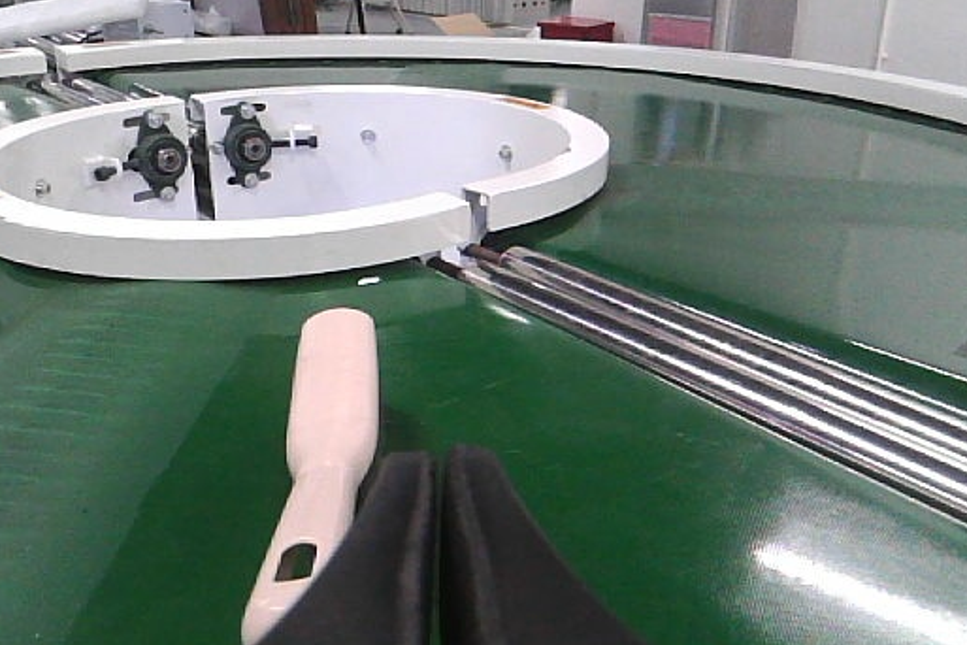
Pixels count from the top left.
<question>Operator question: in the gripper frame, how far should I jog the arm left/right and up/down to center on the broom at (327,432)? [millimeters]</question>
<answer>left: 40 mm / down: 114 mm</answer>
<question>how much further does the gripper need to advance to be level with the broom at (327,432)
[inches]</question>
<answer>8.7 in</answer>
